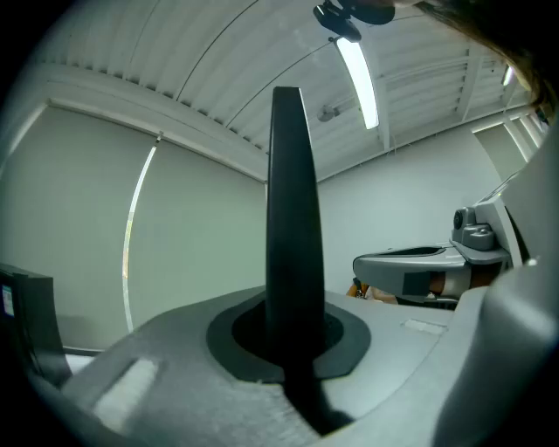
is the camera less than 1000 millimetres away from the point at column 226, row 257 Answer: no
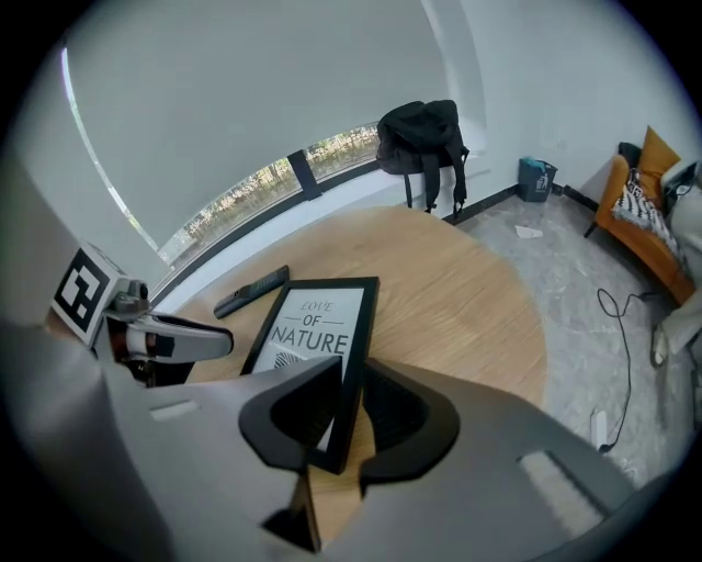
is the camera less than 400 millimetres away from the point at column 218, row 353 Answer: yes
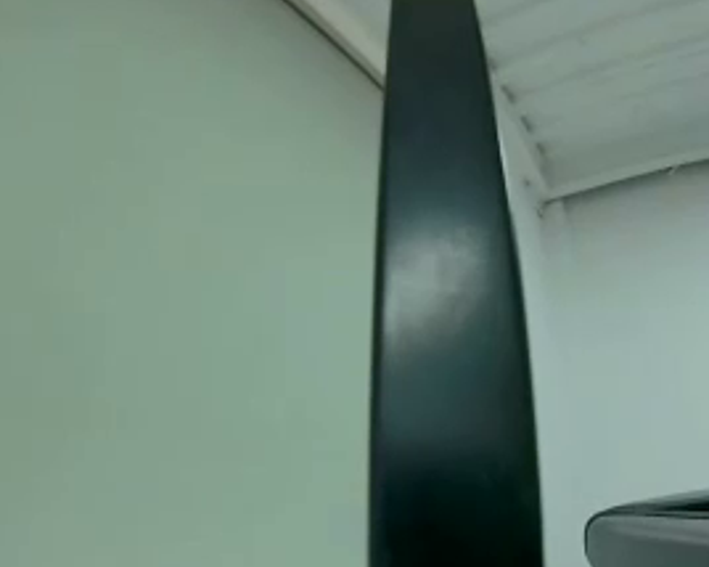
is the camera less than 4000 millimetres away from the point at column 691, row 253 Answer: yes
